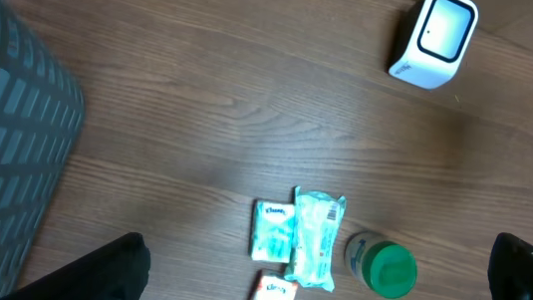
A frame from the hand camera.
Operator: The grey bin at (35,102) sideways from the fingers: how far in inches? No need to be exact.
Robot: 9 in to the left.
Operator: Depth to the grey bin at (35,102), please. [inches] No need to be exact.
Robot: 10 in.
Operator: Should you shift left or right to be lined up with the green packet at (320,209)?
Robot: Right.
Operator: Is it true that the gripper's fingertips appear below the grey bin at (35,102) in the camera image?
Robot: Yes.
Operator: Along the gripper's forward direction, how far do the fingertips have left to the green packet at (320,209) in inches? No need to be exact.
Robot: 11 in.
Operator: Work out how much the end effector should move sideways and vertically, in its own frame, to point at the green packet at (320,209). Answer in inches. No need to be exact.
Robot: 1 in to the right, 8 in down.
